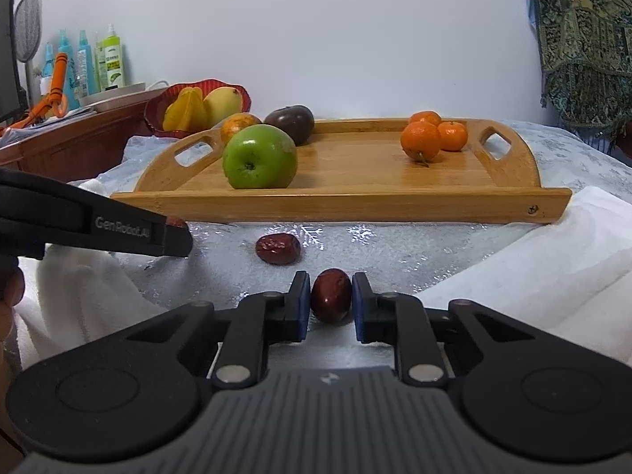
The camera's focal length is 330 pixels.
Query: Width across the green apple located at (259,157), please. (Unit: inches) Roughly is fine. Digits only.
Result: 2
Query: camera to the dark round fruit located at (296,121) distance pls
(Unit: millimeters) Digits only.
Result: 395
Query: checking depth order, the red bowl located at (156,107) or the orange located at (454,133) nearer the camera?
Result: orange
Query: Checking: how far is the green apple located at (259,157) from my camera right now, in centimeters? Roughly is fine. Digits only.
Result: 24
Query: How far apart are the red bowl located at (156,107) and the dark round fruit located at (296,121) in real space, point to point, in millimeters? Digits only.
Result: 381
